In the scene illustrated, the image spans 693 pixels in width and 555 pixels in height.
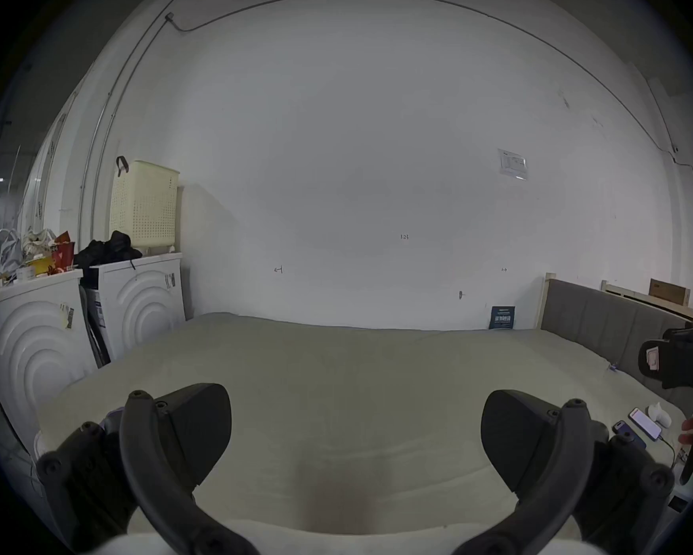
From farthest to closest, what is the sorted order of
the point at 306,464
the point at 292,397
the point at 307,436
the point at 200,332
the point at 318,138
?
the point at 318,138, the point at 200,332, the point at 292,397, the point at 307,436, the point at 306,464

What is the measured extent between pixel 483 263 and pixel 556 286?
491 millimetres

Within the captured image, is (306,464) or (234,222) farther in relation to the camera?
(234,222)

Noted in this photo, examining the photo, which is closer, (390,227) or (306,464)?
(306,464)

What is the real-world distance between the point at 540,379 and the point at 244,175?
1639 mm

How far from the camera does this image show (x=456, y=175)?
1019mm

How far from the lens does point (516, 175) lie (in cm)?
98.4

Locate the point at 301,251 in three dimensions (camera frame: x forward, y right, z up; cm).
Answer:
(113.2, -23.2, 13.2)

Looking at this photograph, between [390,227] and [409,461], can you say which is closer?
[409,461]

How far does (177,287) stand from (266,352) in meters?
0.745

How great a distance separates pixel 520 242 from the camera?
1040 millimetres

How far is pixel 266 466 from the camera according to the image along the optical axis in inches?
12.01

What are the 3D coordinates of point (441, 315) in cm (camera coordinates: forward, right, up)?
(112.6, 50.9, -20.4)

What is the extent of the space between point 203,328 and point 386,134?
4.376 feet

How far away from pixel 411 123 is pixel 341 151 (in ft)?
1.355

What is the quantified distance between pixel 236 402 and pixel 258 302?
2.491 ft

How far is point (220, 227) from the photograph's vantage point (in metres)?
1.144

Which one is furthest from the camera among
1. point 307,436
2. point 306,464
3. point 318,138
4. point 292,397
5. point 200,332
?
point 318,138

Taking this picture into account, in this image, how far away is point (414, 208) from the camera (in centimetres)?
106.2

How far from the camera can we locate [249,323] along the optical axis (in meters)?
1.073

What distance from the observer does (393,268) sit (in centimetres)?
111.1

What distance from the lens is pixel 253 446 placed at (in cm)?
34.9

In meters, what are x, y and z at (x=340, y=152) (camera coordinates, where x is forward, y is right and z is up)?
(1.041, -0.035, 0.639)
